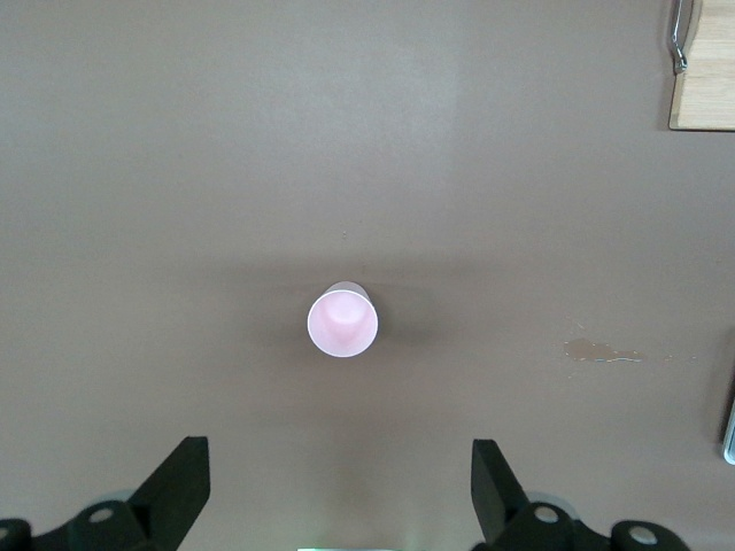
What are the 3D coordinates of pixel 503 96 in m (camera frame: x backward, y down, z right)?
(-0.503, -0.209, 0.151)

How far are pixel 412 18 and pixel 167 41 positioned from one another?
0.270 meters

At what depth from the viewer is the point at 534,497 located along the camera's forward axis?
2.111ft

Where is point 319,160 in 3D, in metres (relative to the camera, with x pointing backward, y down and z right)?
(-0.517, -0.140, -0.060)

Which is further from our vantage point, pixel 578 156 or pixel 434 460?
pixel 434 460

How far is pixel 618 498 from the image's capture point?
0.646m

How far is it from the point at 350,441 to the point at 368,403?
6.3cm

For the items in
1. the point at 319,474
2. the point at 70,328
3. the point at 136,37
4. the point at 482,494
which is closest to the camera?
the point at 482,494

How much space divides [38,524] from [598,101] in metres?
0.937

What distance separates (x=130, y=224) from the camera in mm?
533

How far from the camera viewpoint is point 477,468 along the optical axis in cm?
14.5

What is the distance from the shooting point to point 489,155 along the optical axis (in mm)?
520

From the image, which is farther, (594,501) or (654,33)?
(594,501)

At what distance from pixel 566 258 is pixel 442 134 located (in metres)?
0.218

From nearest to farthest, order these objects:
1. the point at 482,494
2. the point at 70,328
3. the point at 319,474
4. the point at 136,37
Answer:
1. the point at 482,494
2. the point at 136,37
3. the point at 70,328
4. the point at 319,474

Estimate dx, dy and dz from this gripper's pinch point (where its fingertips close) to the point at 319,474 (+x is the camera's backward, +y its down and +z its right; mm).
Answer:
(-464, 213, -62)

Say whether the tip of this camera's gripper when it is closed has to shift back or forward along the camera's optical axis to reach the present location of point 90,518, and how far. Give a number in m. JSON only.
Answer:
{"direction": "back", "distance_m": 0.062}

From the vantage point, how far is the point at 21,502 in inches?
24.83

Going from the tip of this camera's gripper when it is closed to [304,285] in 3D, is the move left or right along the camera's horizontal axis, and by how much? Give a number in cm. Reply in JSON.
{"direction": "left", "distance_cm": 7.2}

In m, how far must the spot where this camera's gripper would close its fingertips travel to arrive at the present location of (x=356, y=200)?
0.398

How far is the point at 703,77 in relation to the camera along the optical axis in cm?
49.9

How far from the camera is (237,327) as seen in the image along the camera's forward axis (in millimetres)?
569

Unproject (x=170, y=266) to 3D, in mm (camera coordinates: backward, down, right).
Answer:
(-547, -17, -247)

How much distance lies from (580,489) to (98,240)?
735mm

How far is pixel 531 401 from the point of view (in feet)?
1.978

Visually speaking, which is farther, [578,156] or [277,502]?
[277,502]

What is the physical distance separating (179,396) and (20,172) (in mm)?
330
